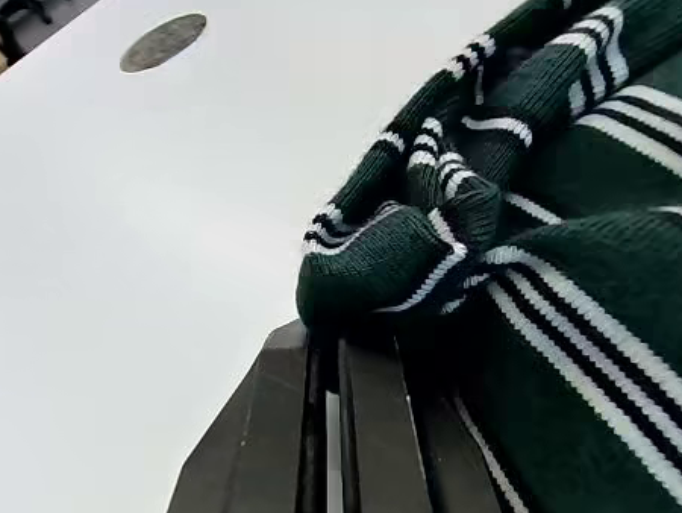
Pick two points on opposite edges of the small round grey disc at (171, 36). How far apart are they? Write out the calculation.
Physical size ≈ 6.8 cm
Edges: (120, 70), (205, 15)
Size in pixels = sqrt((205 - 120)^2 + (70 - 15)^2) = 101 px
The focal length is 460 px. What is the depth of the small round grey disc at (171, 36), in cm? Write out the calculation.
Distance = focal length * physical size / size in pixels = 460 * 6.8 / 101 = 31.0 cm
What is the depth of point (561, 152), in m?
0.096
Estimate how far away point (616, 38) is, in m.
0.098
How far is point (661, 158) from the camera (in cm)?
8.8
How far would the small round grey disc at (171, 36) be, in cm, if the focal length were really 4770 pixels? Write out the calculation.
Distance = focal length * physical size / size in pixels = 4770 * 6.8 / 101 = 321.1 cm
